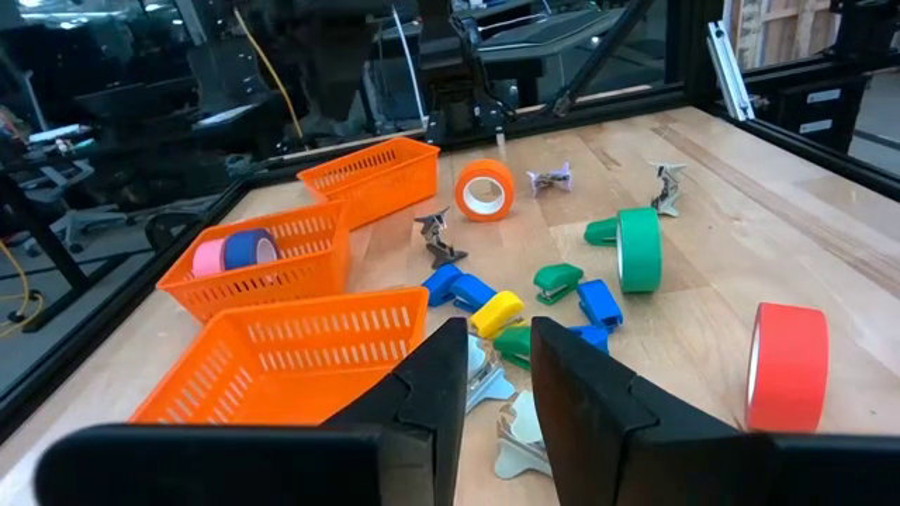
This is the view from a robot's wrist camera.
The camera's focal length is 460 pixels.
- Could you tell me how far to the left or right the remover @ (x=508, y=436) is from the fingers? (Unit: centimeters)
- Right: 1.7 centimeters
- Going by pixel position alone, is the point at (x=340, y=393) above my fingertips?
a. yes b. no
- b
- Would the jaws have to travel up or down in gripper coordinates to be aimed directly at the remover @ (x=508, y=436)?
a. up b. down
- b
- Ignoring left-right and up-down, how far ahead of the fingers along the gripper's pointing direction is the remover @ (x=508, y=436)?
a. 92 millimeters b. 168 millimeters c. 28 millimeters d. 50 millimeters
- a
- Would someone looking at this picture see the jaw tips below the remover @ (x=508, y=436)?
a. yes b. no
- b
